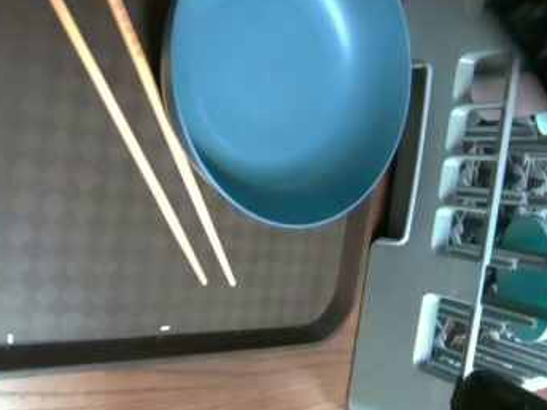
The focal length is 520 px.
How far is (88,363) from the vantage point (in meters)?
0.304

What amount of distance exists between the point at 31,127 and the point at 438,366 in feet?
1.125

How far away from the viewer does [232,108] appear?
14.02 inches

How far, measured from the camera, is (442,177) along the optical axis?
0.419 m

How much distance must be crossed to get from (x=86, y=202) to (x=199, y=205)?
79 mm

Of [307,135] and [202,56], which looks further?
[307,135]

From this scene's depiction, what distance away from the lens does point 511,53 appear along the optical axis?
1.288ft

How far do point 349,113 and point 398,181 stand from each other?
8.3 centimetres

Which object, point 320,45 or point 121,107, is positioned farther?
point 320,45

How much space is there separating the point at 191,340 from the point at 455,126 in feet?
0.847

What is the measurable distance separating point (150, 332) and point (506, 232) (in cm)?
35.1

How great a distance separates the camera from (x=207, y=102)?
13.46 inches

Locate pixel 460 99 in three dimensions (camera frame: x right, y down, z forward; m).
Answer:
(0.141, -0.081, 0.418)

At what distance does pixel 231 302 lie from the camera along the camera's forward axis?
0.375m

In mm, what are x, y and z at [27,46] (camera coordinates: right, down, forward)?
(-133, -86, 268)

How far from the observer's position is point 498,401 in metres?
0.085

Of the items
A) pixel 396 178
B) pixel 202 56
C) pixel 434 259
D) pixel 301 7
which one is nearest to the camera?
pixel 202 56

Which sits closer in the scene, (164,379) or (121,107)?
(121,107)

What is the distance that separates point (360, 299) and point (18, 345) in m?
0.286

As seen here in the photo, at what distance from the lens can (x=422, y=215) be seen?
1.408 feet

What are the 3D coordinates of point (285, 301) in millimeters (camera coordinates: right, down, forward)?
(8, 76, 408)

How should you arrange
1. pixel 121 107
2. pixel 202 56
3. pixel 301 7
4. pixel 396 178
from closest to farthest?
pixel 121 107 < pixel 202 56 < pixel 301 7 < pixel 396 178

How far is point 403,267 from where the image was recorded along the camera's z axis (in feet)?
1.431
